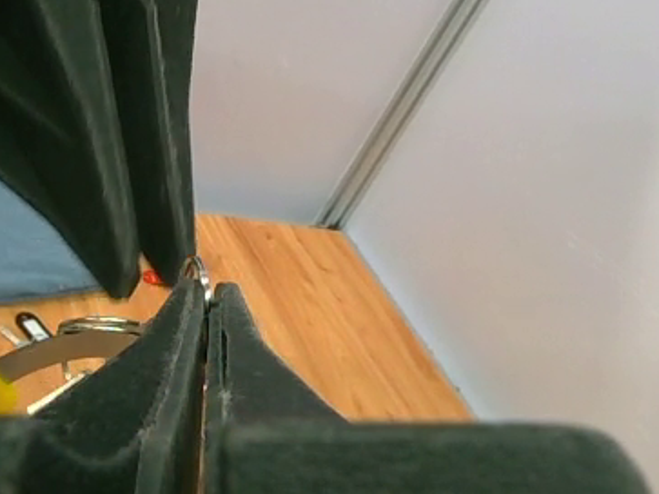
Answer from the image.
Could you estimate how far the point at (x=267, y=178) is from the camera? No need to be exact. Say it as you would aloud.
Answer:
One thousand forty-four millimetres
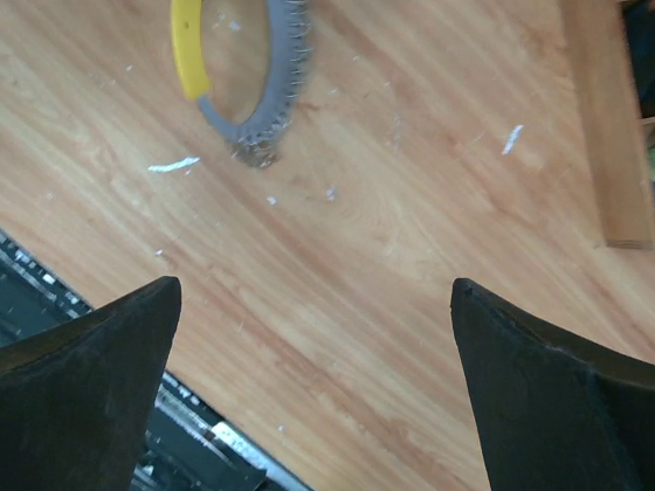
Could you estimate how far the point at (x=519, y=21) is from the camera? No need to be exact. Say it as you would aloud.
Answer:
Three hundred thirty-eight millimetres
